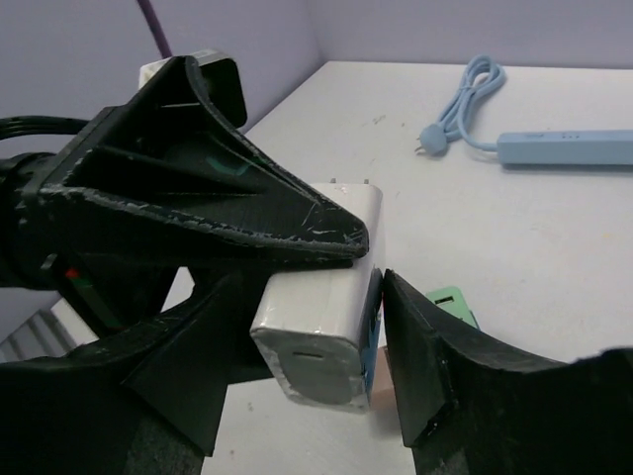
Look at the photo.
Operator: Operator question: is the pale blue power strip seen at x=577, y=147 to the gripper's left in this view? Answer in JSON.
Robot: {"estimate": false}
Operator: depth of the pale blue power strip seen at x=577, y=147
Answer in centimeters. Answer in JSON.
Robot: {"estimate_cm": 40.9}
